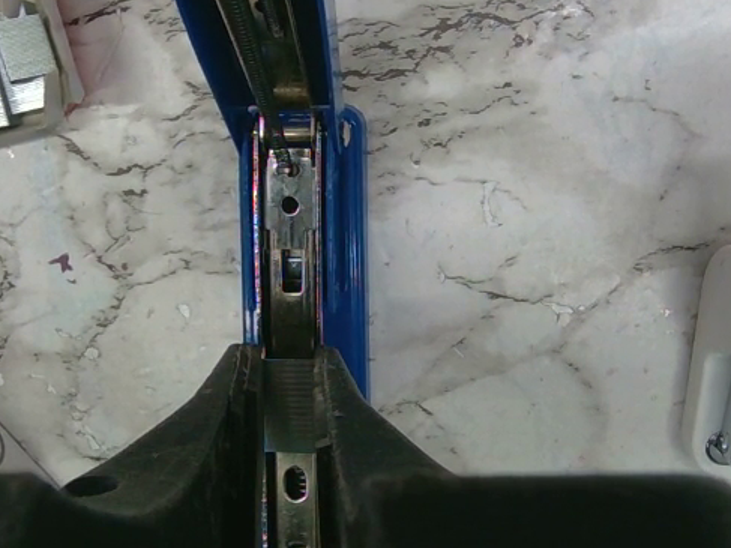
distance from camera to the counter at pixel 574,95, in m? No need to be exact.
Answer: about 0.17 m
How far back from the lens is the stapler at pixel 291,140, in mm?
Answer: about 144 mm
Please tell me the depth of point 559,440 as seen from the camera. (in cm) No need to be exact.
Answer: about 19 cm
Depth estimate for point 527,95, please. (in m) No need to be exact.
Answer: about 0.17 m
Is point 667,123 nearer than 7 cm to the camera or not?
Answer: no
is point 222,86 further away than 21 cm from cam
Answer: no
